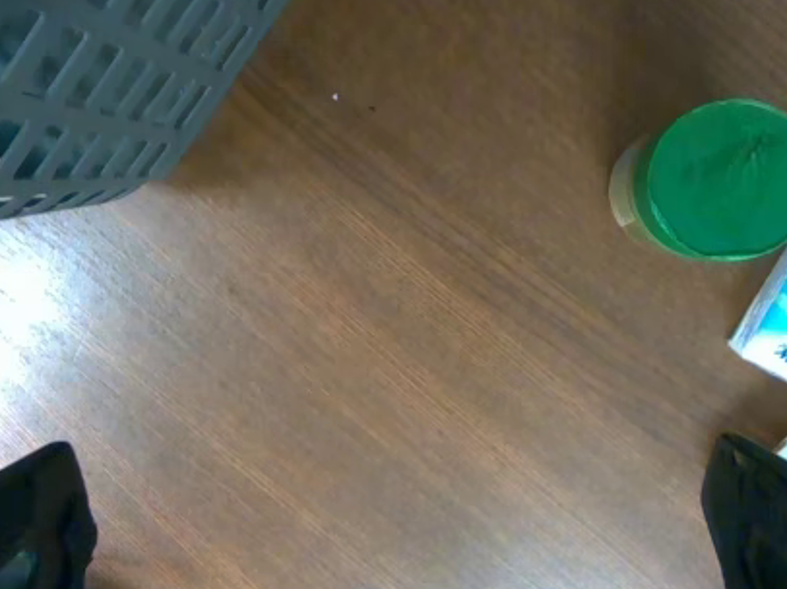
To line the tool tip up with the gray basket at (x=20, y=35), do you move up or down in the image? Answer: up
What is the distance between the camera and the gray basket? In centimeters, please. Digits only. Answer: 18.6
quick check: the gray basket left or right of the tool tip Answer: left
